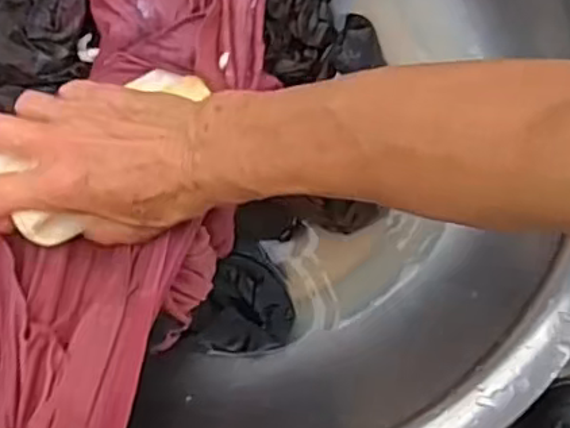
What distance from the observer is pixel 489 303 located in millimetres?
414

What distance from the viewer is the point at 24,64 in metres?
0.435

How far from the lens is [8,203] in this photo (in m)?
0.373

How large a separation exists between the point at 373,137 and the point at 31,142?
0.605 feet

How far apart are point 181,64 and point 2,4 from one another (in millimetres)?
113

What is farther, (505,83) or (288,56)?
(288,56)

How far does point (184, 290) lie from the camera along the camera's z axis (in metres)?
0.418

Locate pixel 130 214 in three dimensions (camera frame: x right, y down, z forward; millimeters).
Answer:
(-74, 0, 371)

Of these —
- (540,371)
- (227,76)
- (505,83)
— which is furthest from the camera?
(227,76)

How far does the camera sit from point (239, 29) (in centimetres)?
42.0

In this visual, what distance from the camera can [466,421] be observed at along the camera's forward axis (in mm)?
362

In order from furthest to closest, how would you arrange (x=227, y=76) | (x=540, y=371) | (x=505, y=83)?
(x=227, y=76) → (x=540, y=371) → (x=505, y=83)

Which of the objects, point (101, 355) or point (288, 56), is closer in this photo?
point (101, 355)

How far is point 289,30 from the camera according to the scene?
1.461 feet

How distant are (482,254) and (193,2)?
0.704ft

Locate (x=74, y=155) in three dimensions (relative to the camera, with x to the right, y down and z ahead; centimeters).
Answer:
(-9.8, -2.7, 36.5)

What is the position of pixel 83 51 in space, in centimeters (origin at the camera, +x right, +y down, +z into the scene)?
(-11.8, -9.5, 45.4)

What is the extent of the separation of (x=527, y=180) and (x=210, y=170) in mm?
155

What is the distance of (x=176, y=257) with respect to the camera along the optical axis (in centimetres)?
38.7

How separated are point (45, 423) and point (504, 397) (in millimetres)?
212

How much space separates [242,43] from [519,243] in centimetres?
18.8

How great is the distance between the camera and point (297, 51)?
451mm

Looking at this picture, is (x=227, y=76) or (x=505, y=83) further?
(x=227, y=76)
